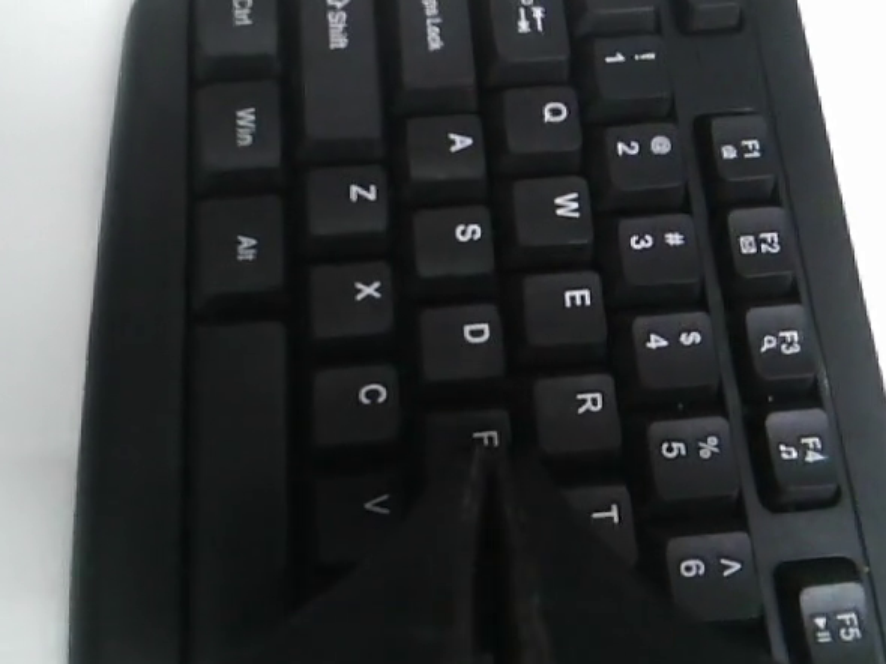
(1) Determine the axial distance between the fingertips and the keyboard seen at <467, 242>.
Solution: 1.3 inches
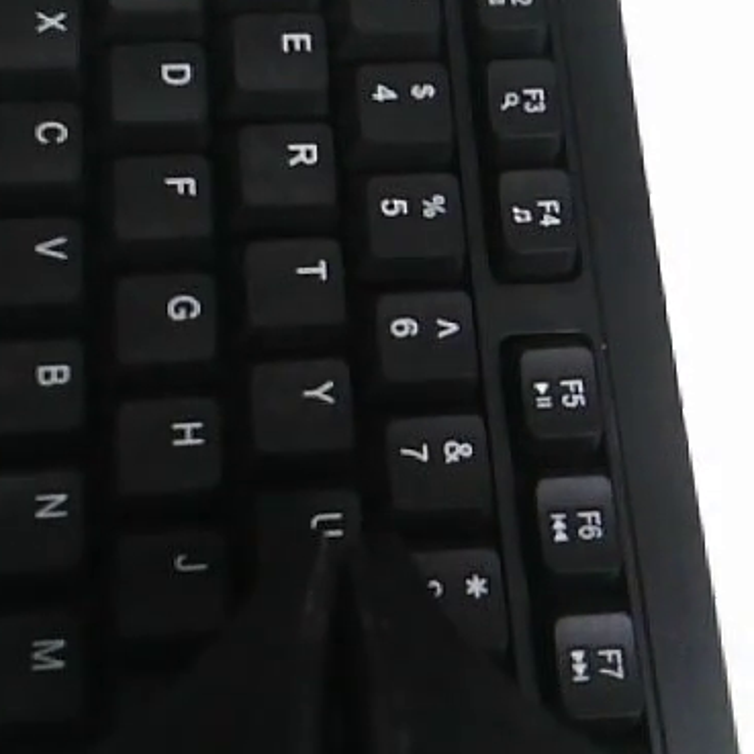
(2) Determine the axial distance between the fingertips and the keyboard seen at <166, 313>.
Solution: 1.5 inches
